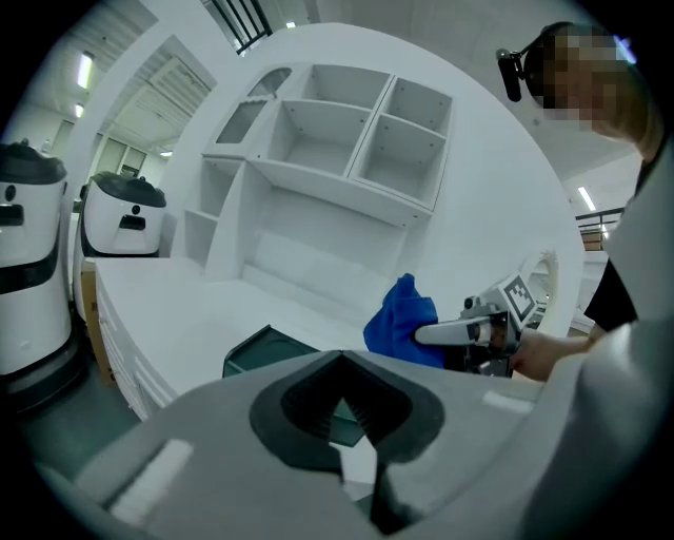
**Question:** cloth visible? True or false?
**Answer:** True

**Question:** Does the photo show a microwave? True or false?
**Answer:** False

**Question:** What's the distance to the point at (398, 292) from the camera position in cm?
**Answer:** 18.8 centimeters

